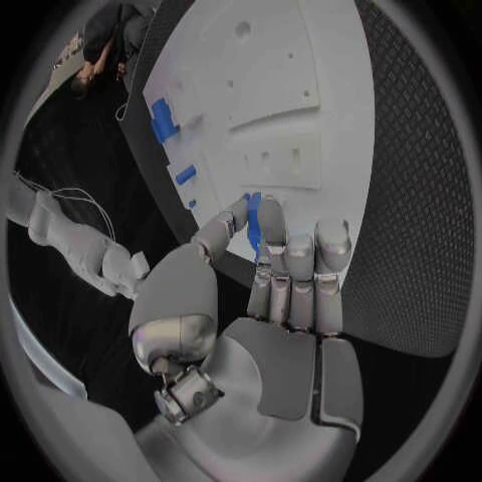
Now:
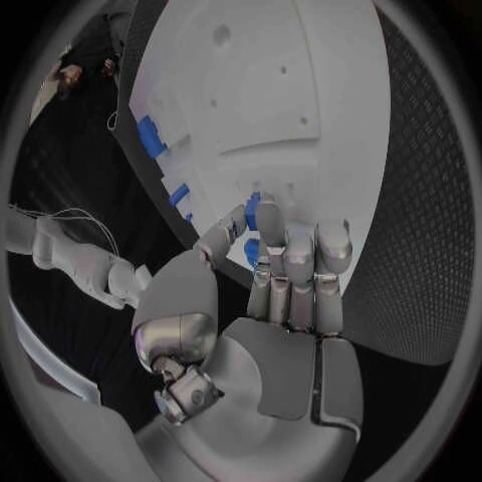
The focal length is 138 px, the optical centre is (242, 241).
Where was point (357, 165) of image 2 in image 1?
[352, 130]
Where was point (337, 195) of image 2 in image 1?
[337, 160]
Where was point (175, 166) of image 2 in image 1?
[183, 148]
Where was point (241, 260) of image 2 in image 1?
[241, 252]
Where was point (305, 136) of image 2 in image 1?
[308, 106]
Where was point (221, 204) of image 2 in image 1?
[226, 185]
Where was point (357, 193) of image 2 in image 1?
[354, 156]
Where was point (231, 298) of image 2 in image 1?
[227, 303]
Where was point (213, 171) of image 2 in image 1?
[222, 150]
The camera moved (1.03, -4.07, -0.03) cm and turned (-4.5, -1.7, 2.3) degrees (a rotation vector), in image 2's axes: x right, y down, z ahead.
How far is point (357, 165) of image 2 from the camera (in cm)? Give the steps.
Same point in image 1: (352, 130)
Lens distortion: too large to triangulate
Depth by eye ≈ 6.8 cm
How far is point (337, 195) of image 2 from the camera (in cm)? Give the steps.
Same point in image 1: (337, 160)
Lens distortion: too large to triangulate
Depth by eye ≈ 9.2 cm
